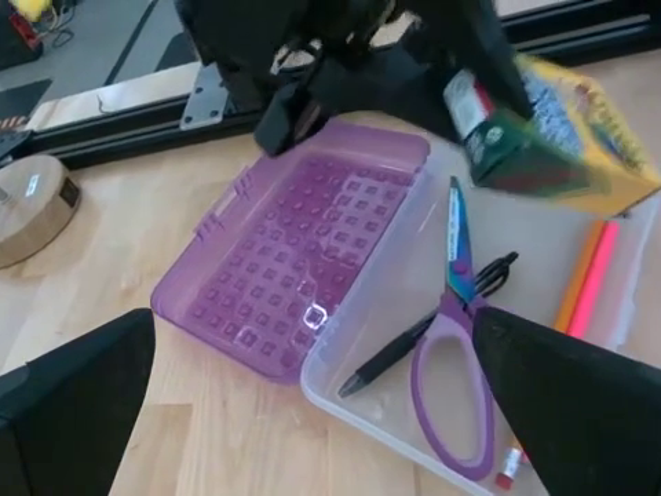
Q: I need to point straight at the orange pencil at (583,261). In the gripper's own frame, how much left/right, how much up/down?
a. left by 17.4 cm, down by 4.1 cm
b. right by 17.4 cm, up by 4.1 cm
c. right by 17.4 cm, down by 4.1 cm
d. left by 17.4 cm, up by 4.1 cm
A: c
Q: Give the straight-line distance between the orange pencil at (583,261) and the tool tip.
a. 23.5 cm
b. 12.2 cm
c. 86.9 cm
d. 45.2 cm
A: a
